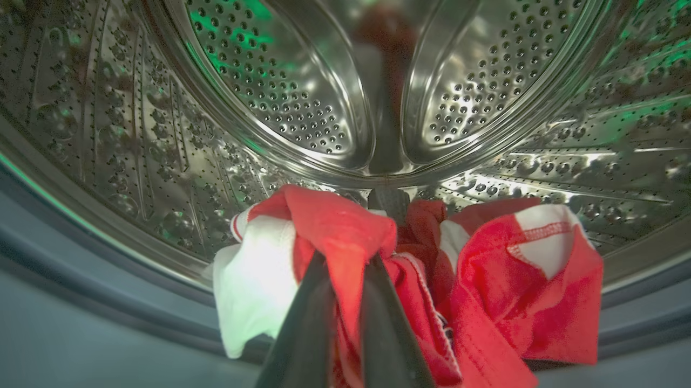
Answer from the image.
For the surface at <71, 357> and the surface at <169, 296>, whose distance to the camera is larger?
The surface at <169, 296>

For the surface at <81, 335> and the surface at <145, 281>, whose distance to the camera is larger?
The surface at <145, 281>

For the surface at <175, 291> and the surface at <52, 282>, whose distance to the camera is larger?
The surface at <175, 291>

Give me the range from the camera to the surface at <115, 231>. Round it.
16 centimeters

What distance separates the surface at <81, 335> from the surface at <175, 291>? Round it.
5 centimeters

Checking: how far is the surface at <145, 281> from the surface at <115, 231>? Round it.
4 centimeters

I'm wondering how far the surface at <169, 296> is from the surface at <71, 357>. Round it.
5 centimeters

